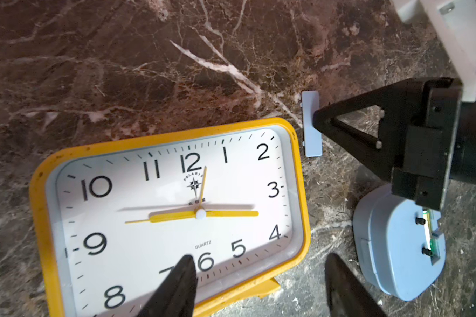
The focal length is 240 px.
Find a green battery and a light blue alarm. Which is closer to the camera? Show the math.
Green battery: pixel (429, 234), depth ≈ 23.7 cm
Light blue alarm: pixel (397, 249), depth ≈ 21.4 cm
Compare the depths: 21.4 < 23.7
Closer: light blue alarm
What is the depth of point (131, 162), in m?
0.132
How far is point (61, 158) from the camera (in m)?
0.111
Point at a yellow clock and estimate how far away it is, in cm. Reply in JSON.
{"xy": [176, 220], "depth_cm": 14.1}
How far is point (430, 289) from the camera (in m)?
0.299
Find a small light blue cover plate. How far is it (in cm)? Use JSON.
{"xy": [308, 127], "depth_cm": 22.4}
